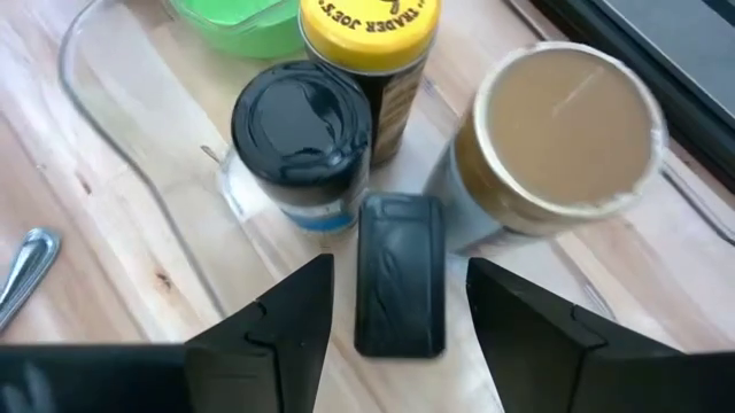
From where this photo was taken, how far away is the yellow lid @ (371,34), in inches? 4.8 inches
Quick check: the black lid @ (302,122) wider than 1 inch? yes
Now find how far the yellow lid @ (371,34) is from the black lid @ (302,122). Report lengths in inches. 1.4 inches
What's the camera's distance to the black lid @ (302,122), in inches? 4.6 inches
